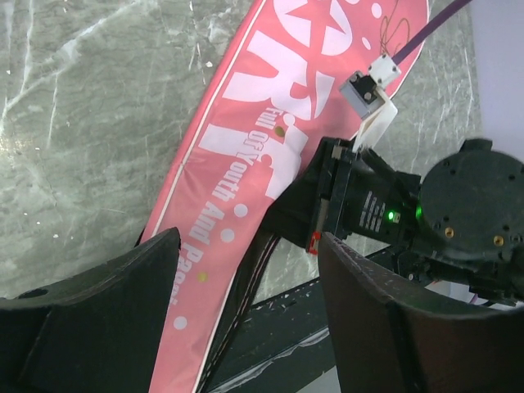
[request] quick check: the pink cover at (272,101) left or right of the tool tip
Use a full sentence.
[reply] Compared with the jaws, the pink cover at (272,101) is off to the right.
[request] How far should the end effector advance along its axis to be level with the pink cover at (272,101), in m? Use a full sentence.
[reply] The pink cover at (272,101) lies ahead of the gripper tips, along the gripper axis, by 0.203 metres.
